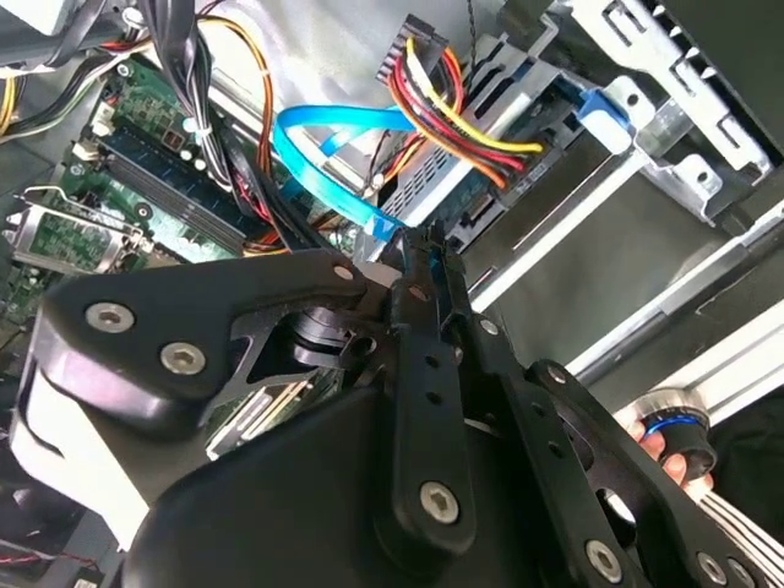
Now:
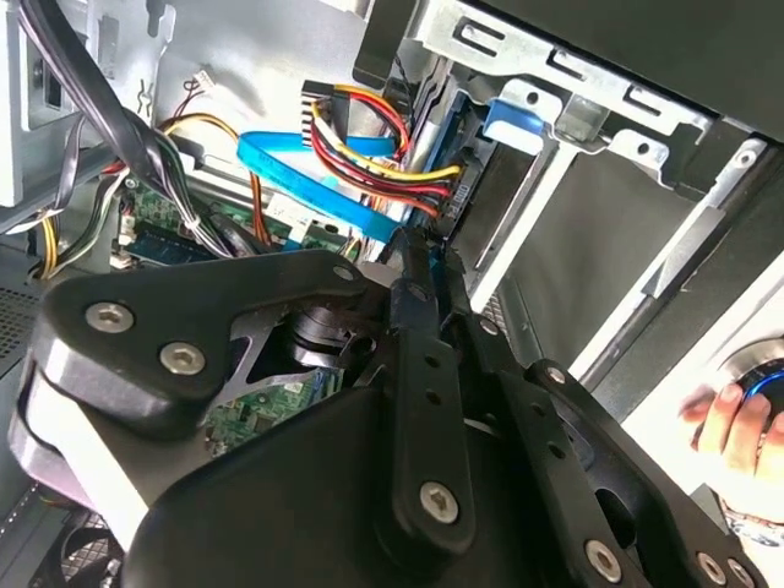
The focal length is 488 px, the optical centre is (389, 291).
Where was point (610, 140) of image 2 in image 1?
[677, 161]
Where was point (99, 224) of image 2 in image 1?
[69, 106]
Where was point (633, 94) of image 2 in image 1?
[725, 123]
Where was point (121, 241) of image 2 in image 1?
[96, 131]
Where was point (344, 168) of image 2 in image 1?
[425, 114]
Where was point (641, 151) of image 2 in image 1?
[699, 178]
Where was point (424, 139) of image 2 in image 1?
[511, 109]
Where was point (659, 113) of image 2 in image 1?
[738, 147]
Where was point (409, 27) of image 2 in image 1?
out of view
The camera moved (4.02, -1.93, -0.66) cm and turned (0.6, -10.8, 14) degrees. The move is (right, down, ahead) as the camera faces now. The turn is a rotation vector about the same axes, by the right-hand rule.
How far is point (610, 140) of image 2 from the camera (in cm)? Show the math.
In image 1: (677, 161)
Lens distortion: small
Without the rotation = (677, 161) rotated by (-0.6, 10.8, -14) degrees = (768, 62)
Parallax in x = 768 - 610 = 158 px
Pixels from centre = 768 - 389 = 379 px
Depth = (focal length × move right - pixels from centre × move ahead) / parallax = (488 × 4.02 - 379 × (-0.66)) / 158 = (1961.76 - (-250.14)) / 158 = 2211.9 / 158 = 14.0 cm
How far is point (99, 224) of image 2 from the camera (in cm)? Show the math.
In image 1: (69, 106)
Lens distortion: small
Without the rotation = (69, 106) rotated by (-0.6, 10.8, -14) degrees = (158, 194)
Parallax in x = 158 - 99 = 59 px
Pixels from centre = 158 - 389 = -231 px
Depth = (focal length × move right - pixels from centre × move ahead) / parallax = (488 × 4.02 - (-231) × (-0.66)) / 59 = (1961.76 - 152.46) / 59 = 1809.3 / 59 = 30.7 cm
